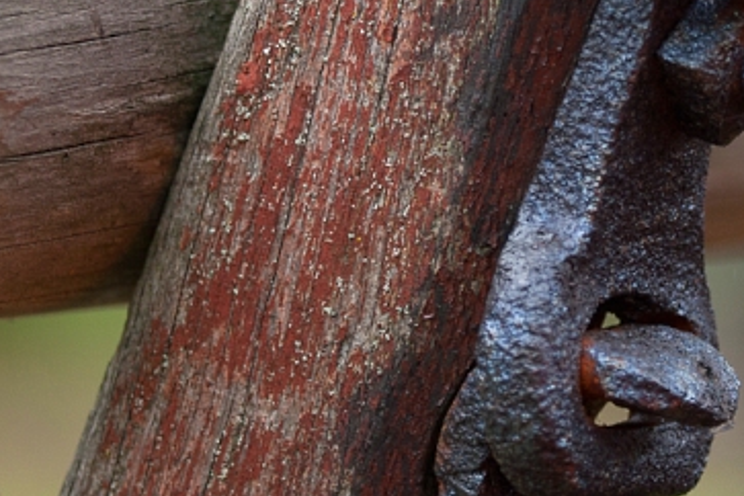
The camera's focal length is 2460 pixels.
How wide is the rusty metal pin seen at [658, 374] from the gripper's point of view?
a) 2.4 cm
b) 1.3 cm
b)

